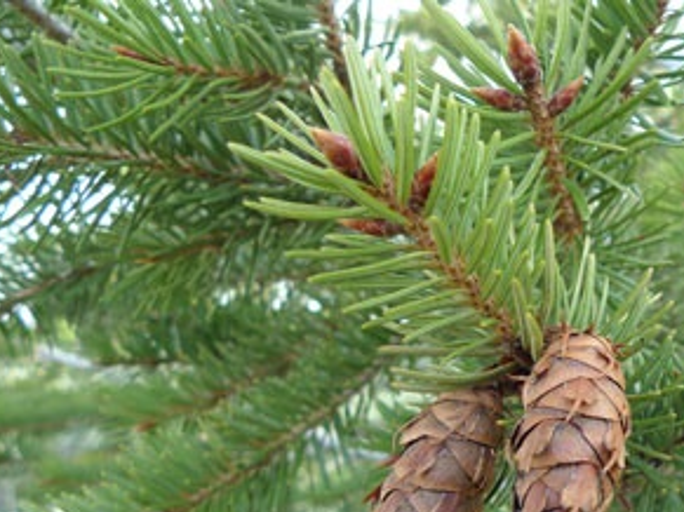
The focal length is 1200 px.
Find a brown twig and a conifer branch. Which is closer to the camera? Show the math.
Brown twig: at (544, 132), depth: about 30.0 cm
Conifer branch: at (215, 487), depth: about 40.2 cm
Depths: 30.0 < 40.2
Closer to the camera: brown twig
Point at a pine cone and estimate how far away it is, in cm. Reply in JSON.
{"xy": [567, 449], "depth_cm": 25.3}
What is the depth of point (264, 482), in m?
0.417
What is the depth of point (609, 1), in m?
0.319
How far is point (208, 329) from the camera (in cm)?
52.5
